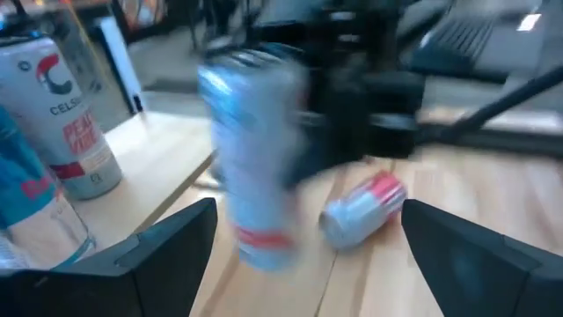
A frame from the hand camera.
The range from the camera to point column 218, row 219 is 463 mm.
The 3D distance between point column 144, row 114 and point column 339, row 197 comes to 354 mm.
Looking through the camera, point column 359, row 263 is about 373 mm away.
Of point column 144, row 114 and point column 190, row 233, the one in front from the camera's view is point column 190, row 233.
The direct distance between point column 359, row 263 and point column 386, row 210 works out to 78 mm.
